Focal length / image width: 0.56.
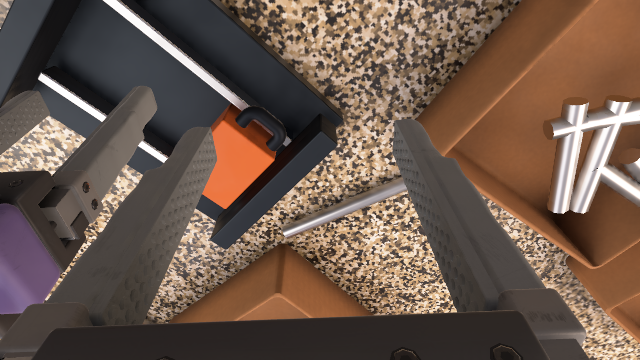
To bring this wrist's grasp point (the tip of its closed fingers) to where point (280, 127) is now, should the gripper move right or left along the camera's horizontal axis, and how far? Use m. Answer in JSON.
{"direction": "left", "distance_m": 0.027}

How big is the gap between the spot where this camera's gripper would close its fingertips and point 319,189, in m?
0.287

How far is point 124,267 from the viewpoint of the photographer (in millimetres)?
89

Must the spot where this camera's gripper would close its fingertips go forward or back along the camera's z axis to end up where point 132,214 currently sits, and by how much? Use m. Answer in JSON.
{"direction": "back", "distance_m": 0.061}

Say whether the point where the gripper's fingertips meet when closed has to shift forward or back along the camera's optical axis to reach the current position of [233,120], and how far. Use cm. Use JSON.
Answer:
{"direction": "forward", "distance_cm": 17.1}

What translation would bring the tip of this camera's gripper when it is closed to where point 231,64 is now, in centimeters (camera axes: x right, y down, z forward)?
(-7.7, -9.1, 18.1)

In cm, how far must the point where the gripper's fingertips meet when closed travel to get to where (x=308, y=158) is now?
18.5

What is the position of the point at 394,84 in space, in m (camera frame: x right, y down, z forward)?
(0.078, -0.100, 0.384)

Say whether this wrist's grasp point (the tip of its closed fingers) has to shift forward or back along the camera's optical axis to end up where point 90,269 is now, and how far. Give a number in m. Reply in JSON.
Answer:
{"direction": "back", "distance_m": 0.079}

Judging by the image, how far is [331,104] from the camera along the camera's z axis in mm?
386

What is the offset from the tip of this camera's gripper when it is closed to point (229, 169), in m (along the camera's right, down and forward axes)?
(-0.079, 0.008, 0.184)

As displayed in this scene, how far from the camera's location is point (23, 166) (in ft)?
1.403

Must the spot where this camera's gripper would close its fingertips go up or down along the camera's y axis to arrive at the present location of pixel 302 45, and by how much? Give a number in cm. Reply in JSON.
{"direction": "up", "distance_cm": 11.4}

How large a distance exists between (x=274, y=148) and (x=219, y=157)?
0.183ft

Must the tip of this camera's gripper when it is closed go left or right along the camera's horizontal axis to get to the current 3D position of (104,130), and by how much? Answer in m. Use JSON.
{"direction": "left", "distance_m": 0.103}

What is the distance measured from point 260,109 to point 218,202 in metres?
0.114

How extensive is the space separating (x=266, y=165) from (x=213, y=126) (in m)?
0.065

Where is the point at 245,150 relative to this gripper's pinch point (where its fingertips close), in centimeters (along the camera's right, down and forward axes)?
(-6.2, -0.9, 17.3)

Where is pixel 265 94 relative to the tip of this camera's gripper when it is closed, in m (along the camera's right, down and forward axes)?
(-0.047, -0.067, 0.197)

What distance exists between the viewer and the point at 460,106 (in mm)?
338
